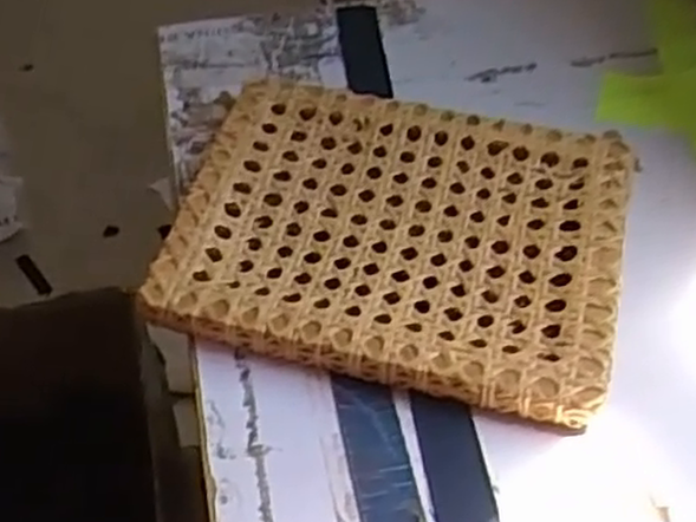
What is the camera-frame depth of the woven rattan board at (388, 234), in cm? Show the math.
Edge pixels: (185, 193), (621, 293)
Actual size across the line of sight ≈ 33.2 cm
Apparent size = √((621 - 185)² + (293 - 193)²) = 447 px
Focal length ≈ 910 px
Depth = focal length × actual size / apparent size = 910 × 33.2 / 447 = 67.6 cm
